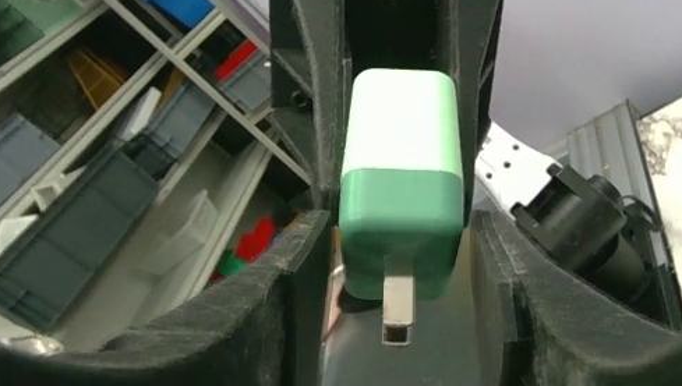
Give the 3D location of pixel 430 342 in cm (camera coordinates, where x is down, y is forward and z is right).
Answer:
(18.0, 74.0, 11.0)

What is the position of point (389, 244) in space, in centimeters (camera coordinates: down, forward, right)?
(1.1, 12.6, 1.0)

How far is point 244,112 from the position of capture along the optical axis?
2.598 metres

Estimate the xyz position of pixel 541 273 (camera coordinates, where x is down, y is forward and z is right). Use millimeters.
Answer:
(14, 99, 34)

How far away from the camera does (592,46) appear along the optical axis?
2.296 feet

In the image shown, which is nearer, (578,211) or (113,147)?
(578,211)

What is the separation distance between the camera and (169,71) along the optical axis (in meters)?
2.656

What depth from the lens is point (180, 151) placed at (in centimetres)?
243.2

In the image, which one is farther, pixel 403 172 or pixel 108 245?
pixel 108 245

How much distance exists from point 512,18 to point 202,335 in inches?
27.58

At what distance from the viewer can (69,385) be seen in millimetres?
55

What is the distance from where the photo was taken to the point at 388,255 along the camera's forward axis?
12.8 centimetres

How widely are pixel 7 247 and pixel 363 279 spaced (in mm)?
1927

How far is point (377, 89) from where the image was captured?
0.142 metres

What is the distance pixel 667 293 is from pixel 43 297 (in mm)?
1727

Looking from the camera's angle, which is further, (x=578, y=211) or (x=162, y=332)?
(x=578, y=211)

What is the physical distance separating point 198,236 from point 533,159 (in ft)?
6.812

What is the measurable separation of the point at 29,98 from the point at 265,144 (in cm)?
86.7

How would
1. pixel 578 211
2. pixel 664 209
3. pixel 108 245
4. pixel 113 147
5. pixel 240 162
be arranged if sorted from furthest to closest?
pixel 240 162 > pixel 113 147 > pixel 108 245 > pixel 664 209 > pixel 578 211

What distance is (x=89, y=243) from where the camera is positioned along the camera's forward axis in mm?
1980

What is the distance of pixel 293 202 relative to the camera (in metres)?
2.871

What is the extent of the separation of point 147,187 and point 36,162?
335 millimetres

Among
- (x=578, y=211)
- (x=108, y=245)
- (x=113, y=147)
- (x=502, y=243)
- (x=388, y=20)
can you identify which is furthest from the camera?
(x=113, y=147)
